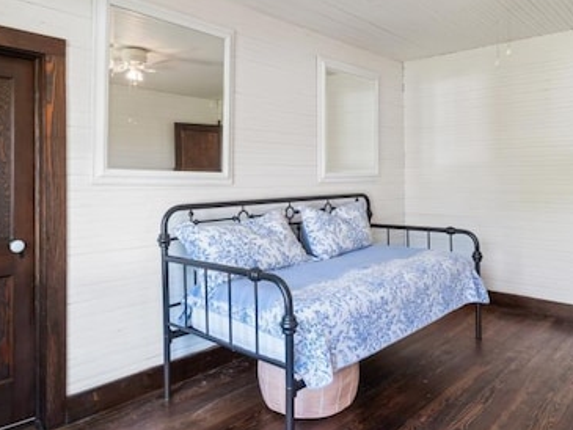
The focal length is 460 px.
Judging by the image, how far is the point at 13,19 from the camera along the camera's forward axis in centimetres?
224

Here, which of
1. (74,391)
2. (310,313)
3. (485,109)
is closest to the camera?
(310,313)

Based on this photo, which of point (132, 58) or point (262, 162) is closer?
point (132, 58)

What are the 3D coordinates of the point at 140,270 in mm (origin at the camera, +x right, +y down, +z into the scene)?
(-855, 316, 2832)

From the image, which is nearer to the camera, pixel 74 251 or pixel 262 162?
pixel 74 251

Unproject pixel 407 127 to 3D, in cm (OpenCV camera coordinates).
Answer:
(131, -95, 490)

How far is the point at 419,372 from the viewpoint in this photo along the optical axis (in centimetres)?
305

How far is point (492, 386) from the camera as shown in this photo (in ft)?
9.25

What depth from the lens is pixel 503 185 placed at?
169 inches

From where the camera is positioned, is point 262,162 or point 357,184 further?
point 357,184

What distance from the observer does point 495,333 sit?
372cm

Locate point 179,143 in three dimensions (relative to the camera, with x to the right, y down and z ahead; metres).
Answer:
(-0.68, -0.47, 2.98)

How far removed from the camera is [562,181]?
3.96 meters

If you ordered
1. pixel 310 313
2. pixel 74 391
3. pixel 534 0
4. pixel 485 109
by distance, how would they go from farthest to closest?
pixel 485 109 → pixel 534 0 → pixel 74 391 → pixel 310 313

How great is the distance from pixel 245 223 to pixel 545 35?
10.3 ft

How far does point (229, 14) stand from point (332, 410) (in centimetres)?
258

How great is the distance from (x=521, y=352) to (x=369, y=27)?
8.97 ft

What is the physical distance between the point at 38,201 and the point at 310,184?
6.68 feet

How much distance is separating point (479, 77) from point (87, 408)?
4132mm

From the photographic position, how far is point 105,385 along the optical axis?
8.86ft

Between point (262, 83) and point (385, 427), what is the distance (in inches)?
93.3

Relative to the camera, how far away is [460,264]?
3268mm

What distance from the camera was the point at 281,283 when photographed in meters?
2.08
